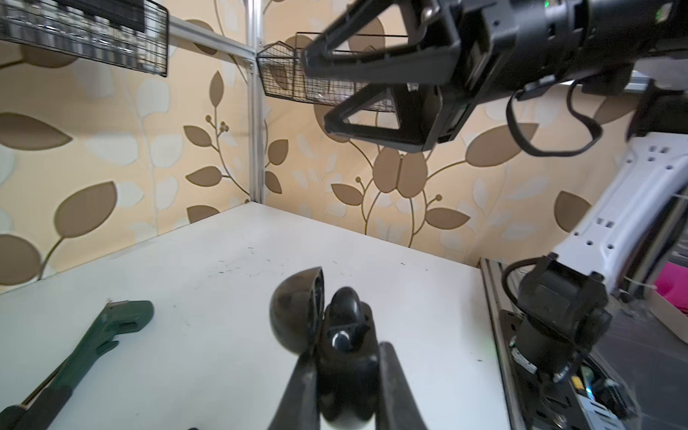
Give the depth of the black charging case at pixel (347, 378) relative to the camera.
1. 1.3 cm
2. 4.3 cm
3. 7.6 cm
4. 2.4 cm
3.
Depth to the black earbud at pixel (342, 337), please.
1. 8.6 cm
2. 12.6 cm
1.
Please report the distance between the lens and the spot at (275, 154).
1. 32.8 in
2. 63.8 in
1.
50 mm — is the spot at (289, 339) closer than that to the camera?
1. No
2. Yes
1.
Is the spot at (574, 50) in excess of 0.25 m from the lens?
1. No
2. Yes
1.
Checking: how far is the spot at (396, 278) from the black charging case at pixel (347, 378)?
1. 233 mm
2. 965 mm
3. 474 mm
3.
